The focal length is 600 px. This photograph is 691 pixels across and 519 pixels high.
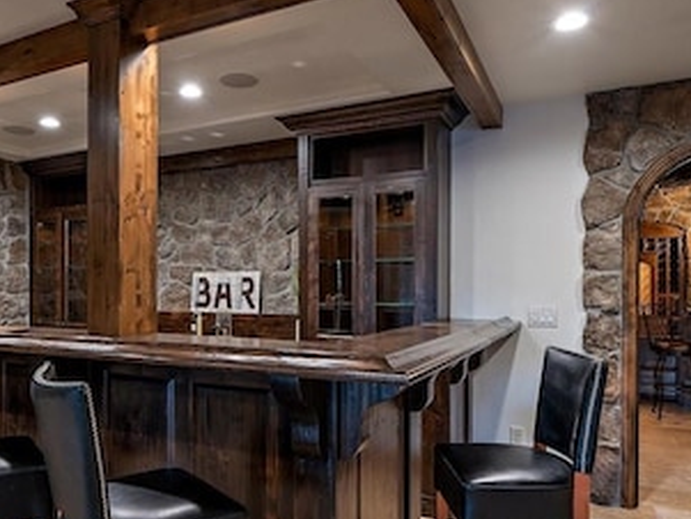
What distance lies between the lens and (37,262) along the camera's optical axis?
219 inches

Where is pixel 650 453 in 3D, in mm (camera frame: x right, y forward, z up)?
(2352, 4889, -1538)

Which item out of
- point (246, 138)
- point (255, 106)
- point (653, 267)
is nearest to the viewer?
point (255, 106)

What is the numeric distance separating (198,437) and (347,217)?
2.47 meters

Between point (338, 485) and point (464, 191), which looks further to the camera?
point (464, 191)

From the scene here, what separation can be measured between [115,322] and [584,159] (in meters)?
2.95

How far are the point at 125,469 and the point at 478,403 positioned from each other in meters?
2.56

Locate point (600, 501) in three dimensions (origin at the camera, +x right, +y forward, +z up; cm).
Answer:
(149, 367, -145)

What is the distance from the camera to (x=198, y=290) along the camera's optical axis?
16.2 ft

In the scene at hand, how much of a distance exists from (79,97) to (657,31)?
3281 millimetres

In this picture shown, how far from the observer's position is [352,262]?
416 cm

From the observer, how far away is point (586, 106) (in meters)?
3.90

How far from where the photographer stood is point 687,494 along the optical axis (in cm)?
387

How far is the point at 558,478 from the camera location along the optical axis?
1799 mm

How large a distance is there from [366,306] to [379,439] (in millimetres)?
2004

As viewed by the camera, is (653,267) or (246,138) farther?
(653,267)

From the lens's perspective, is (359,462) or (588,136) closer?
(359,462)

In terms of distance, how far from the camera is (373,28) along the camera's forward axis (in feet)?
9.57

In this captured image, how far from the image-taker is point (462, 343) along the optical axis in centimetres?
228

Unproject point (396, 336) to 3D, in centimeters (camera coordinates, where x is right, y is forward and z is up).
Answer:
(18, 229, -30)

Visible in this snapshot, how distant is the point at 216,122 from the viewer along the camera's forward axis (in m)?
4.37

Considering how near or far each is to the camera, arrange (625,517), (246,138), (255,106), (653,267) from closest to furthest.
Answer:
1. (625,517)
2. (255,106)
3. (246,138)
4. (653,267)

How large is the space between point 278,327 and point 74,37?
284 cm
